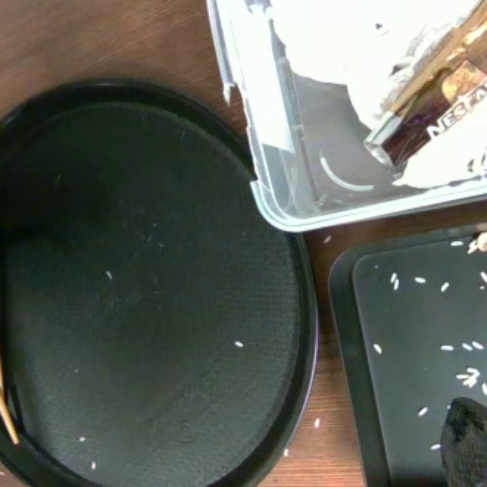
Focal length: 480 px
The forward offset of the shallow black tray at x=411, y=320 from the gripper's fingertips along the tool axis is 7.4 inches.
To be in line with the shallow black tray at x=411, y=320, the fingertips should slide 5.0 inches right.
